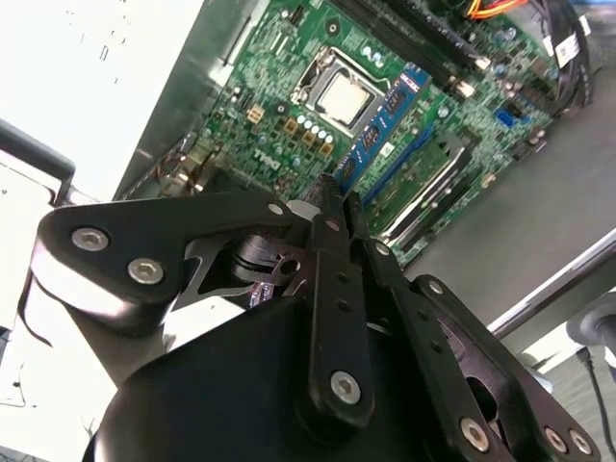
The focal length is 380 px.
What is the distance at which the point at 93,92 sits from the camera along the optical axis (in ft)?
0.615

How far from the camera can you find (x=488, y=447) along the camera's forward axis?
6.6 cm

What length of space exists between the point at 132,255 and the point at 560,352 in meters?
0.550

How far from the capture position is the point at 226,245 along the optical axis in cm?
11.0

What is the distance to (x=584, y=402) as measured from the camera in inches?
20.23

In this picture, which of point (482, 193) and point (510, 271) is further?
point (482, 193)

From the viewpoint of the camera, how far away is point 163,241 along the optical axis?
0.084 m

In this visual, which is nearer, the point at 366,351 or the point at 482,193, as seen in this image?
the point at 366,351

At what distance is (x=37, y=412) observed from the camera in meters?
1.791

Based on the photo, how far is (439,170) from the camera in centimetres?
27.3

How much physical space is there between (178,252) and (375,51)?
0.898ft

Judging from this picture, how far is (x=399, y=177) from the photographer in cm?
32.2

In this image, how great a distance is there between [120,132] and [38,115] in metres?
0.043

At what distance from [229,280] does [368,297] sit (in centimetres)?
4.1

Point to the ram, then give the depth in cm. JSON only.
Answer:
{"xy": [385, 119], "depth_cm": 15.0}

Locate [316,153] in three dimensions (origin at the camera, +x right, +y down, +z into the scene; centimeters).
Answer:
(0.9, -6.7, 34.6)

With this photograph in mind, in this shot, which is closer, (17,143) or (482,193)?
(17,143)

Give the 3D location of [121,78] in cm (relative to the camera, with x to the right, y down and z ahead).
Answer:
(-9.0, -7.3, 18.4)
